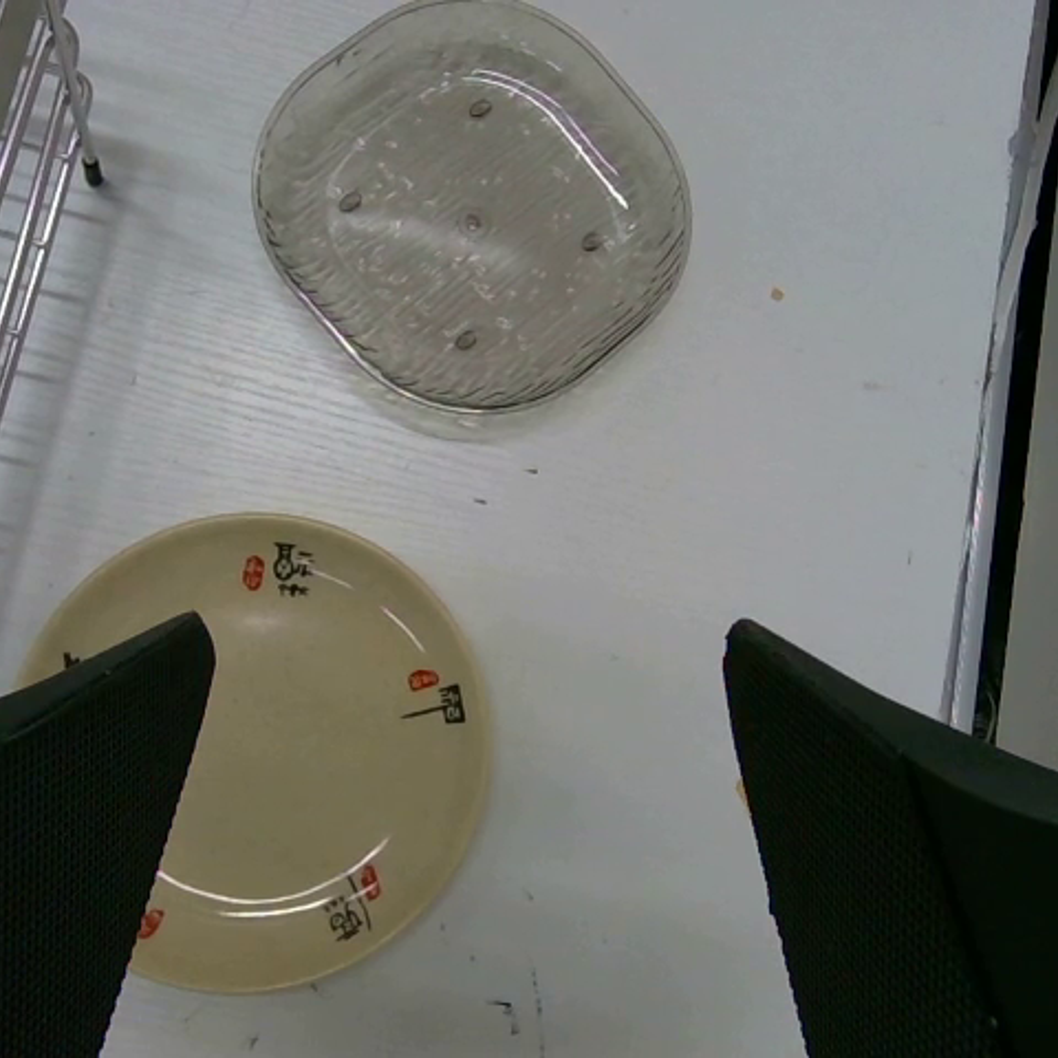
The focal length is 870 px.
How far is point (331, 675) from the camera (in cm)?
29.6
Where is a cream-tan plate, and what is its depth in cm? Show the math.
Position in the image: (338, 772)
Opposite edges: (192, 523), (357, 958)
Size in pixels = √((357 − 192)² + (958 − 523)²) = 465 px
True size ≈ 15.3 cm
Distance from the camera = focal length × true size / size in pixels = 870 × 15.3 / 465 = 28.6 cm
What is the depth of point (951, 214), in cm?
35.4
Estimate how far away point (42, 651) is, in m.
0.273
